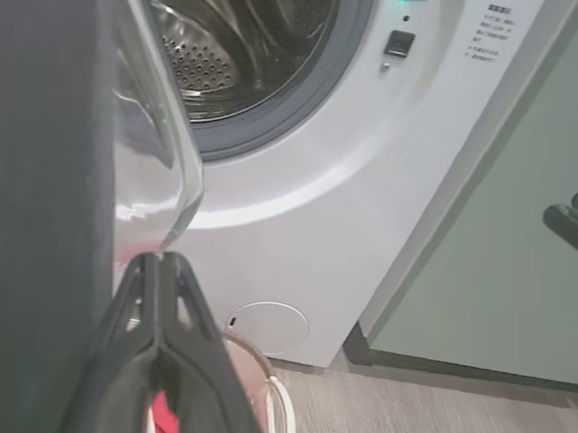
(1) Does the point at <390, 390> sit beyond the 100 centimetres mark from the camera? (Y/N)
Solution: N
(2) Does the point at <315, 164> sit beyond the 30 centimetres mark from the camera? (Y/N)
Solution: Y
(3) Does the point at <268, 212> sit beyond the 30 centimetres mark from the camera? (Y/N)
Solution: Y
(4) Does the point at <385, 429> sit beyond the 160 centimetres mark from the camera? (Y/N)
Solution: N
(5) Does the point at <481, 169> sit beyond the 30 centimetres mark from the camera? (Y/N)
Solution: Y
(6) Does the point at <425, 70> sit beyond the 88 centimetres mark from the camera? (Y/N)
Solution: N
